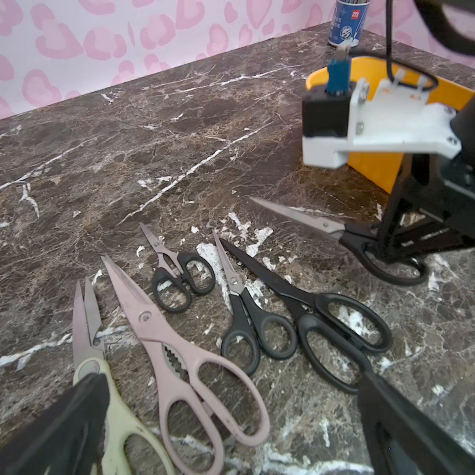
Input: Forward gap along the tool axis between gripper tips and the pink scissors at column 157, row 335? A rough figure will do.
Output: 10 cm.
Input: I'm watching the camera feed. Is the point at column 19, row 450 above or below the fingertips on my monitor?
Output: Below.
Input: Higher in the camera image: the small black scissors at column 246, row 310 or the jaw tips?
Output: The small black scissors at column 246, row 310.
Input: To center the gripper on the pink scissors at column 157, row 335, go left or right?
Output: Left.
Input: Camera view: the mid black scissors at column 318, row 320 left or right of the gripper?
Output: Right.
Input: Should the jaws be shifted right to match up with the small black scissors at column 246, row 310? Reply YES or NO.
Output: YES.
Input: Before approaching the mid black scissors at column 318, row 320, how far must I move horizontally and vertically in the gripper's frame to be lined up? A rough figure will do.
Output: Right 7 cm, down 7 cm.
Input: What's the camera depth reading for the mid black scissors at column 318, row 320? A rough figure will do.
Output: 22 cm.
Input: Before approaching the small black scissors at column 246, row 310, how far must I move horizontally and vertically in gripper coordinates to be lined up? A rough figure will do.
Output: Right 1 cm, down 7 cm.
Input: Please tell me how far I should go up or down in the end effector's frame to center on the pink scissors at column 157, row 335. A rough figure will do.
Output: Down 8 cm.
